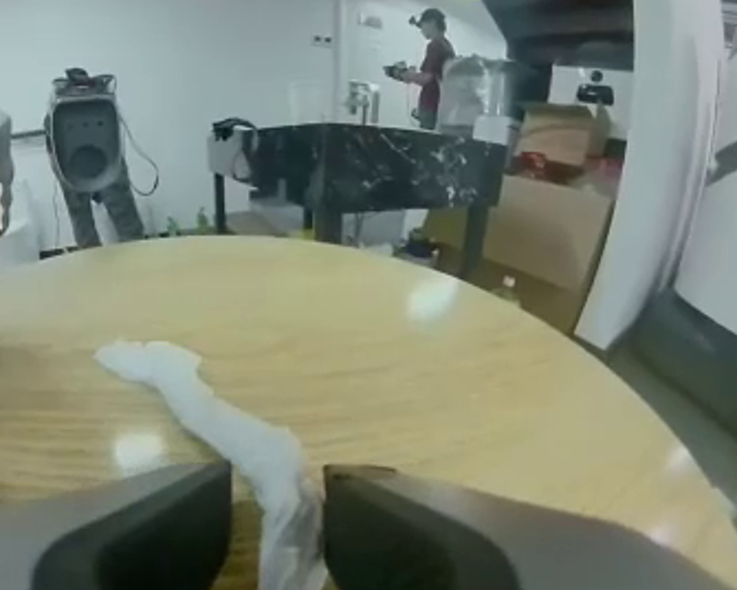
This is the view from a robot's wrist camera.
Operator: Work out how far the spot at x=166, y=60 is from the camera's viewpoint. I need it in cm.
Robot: 196.3 cm or so.
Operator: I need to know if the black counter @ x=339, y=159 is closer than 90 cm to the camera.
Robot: yes
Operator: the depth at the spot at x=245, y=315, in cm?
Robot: About 20.6 cm.
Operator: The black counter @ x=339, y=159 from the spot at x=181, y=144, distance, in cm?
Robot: The distance is about 251.3 cm.
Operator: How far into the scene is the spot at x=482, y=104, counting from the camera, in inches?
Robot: Depth: 70.4 in.
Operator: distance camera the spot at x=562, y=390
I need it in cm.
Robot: 17.5 cm, roughly.
